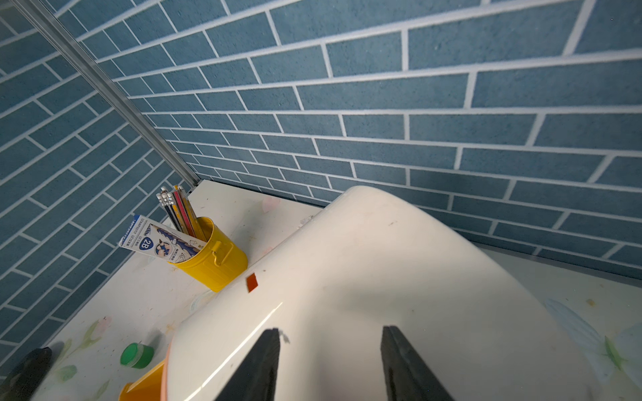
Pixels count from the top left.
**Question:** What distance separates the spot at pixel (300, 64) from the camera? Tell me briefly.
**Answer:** Estimated at 28.9 cm.

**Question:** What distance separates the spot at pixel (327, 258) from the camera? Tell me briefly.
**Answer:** Estimated at 13.3 cm.

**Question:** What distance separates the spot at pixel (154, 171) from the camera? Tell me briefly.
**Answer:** Estimated at 68.2 cm.

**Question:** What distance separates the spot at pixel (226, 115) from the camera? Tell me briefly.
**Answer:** Estimated at 44.0 cm.

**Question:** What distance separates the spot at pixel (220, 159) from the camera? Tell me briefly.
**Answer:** Estimated at 59.7 cm.

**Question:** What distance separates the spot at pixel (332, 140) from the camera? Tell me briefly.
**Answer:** Estimated at 36.3 cm.

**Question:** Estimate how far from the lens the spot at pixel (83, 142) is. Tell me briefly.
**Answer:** Somewhere near 54.5 cm.

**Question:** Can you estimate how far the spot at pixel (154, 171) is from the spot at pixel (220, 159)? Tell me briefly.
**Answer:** Estimated: 25.5 cm.

